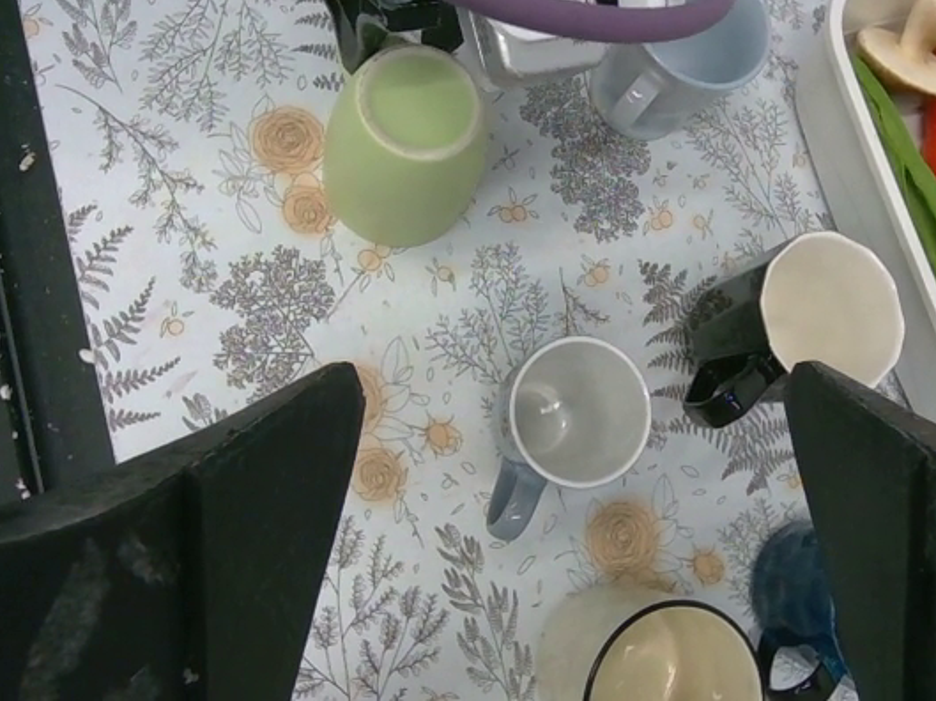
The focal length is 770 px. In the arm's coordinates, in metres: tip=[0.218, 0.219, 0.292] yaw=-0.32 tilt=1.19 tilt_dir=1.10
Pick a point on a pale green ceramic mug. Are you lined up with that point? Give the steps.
Pale green ceramic mug: pixel (406, 133)
Where the gripper would land if lowered straight down: (402, 462)
Gap right in the picture ~ -0.018 m
Gap up in the picture ~ 0.135 m
Picture right, in the arm's axes = (cos(yaw), sin(yaw)) = (cos(-0.32), sin(-0.32)) = (0.949, -0.315)
Picture up, in the arm's axes = (-sin(yaw), cos(yaw)) = (0.315, 0.949)
Move = gap right * picture right + gap up * picture up = -0.018 * (0.949, -0.315) + 0.135 * (0.315, 0.949) = (0.025, 0.134) m
New position = tip + move = (0.218, 0.219) + (0.025, 0.134) = (0.243, 0.353) m
Distance to move = sqrt(0.025**2 + 0.134**2) = 0.136 m
Lined up (within 0.02 m)? 0.136 >= 0.02, so no
